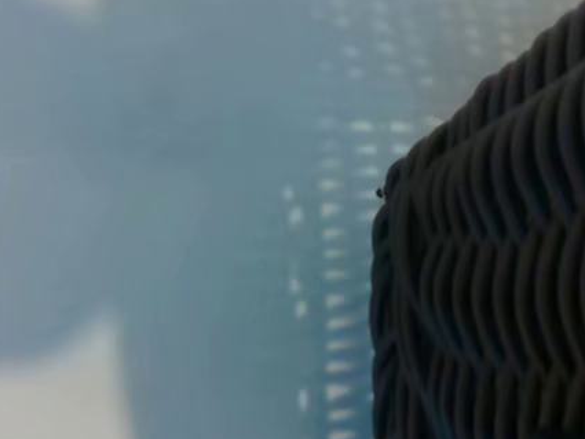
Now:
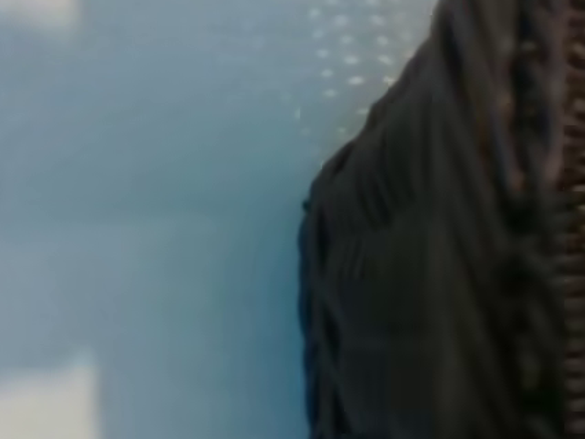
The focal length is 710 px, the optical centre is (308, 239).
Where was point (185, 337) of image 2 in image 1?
[278, 343]
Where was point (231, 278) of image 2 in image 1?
[320, 295]
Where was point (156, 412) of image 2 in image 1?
[251, 404]
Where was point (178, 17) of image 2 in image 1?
[289, 75]
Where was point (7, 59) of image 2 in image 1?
[156, 106]
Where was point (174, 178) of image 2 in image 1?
[278, 207]
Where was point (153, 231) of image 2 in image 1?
[258, 251]
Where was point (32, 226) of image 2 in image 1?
[164, 240]
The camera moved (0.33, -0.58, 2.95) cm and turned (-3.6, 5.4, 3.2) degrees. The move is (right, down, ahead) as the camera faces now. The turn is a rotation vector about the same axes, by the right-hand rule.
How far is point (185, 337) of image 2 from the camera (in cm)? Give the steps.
In image 1: (278, 343)
Lens distortion: small
With the camera's turn undone = (278, 343) rotated by (3.6, -5.4, -3.2) degrees = (216, 302)
Parallax in y = 302 - 337 = -35 px
Pixels from centre = 302 - 239 = 63 px
Depth = (focal length * move down - pixels from centre * move ahead) / parallax = (710 * (-0.58) - 63 * 2.95) / (-35) = (-411.8 - 185.85) / (-35) = -597.65 / (-35) = 17.1 cm
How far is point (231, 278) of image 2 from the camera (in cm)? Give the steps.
In image 1: (320, 295)
Lens distortion: small
With the camera's turn undone = (320, 295) rotated by (3.6, -5.4, -3.2) degrees = (255, 251)
Parallax in y = 251 - 278 = -27 px
Pixels from centre = 251 - 239 = 12 px
Depth = (focal length * move down - pixels from centre * move ahead) / parallax = (710 * (-0.58) - 12 * 2.95) / (-27) = (-411.8 - 35.4) / (-27) = -447.2 / (-27) = 16.6 cm
